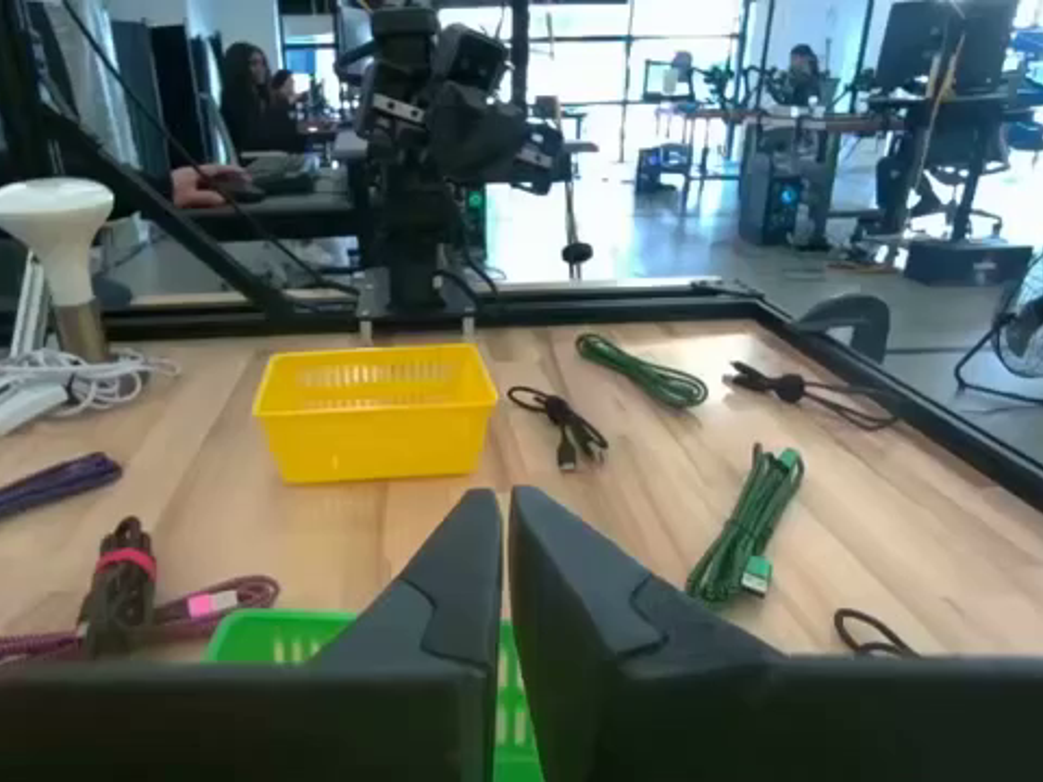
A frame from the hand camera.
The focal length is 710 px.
**Question:** What's the distance to the yellow basket at pixel (379, 411) from the camera position? (Unit: centimetres)
**Answer:** Depth: 42.9 cm.

**Question:** Is the yellow basket at pixel (379, 411)'s width under 30 cm?
**Answer:** yes

**Question:** how far away is the green basket at pixel (261, 633) from the camera in this shot
(Unit: centimetres)
**Answer:** 25.7 cm.

**Question:** The green basket at pixel (261, 633) from the yellow basket at pixel (379, 411), distance? (Unit: centimetres)
**Answer:** About 19.1 cm, straight-line.

**Question:** Tell me the distance between the camera and the red strap. (Unit: centimetres)
**Answer:** Roughly 33.7 cm from the viewpoint.

